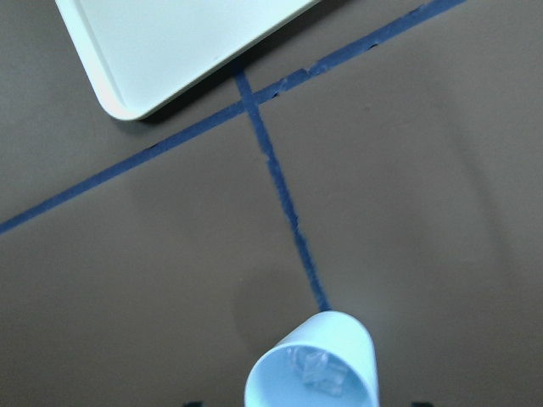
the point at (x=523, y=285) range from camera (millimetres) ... 254
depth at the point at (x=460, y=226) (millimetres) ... 263
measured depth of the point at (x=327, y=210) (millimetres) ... 291
